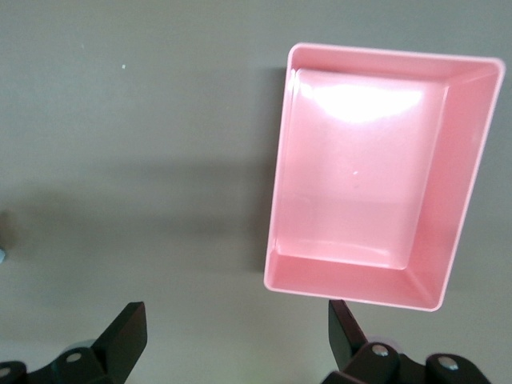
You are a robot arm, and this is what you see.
The width of the pink bin located at (385,128) is 25.8 cm.
From the look of it, the pink bin located at (385,128) is 45.9 cm from the camera.
